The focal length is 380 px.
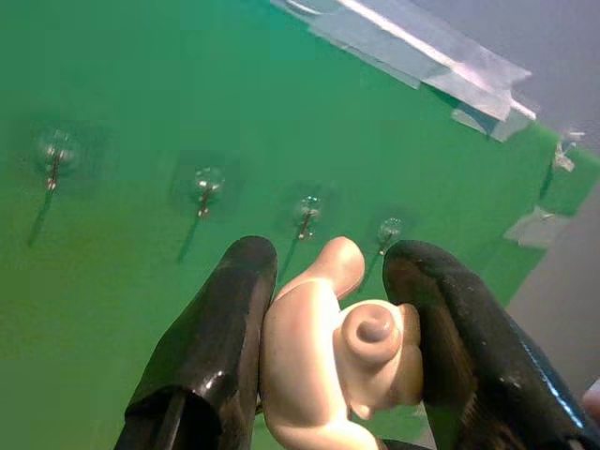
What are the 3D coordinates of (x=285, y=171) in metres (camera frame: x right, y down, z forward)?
(-0.014, -0.044, 0.311)

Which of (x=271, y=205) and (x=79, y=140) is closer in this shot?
(x=79, y=140)

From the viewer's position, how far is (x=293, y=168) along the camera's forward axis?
0.31 m

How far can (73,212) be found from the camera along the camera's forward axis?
0.27 m

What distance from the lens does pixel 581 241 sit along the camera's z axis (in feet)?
1.58

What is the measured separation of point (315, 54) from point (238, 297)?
0.834 ft

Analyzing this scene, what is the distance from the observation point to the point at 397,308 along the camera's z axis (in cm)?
7.6

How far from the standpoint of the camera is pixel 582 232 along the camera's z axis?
473 millimetres

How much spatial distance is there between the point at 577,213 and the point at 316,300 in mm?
498

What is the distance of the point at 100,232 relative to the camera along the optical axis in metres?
0.29

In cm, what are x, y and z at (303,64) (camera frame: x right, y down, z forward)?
(0.1, -11.9, 27.9)

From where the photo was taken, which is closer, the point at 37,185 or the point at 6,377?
the point at 37,185

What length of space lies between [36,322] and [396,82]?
353 millimetres

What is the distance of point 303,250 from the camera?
350 mm

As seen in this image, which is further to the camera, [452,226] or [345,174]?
[452,226]

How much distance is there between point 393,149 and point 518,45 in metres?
0.15

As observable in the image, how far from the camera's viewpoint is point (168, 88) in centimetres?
25.8

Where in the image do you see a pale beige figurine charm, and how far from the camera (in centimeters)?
(332, 356), 6.9 centimeters
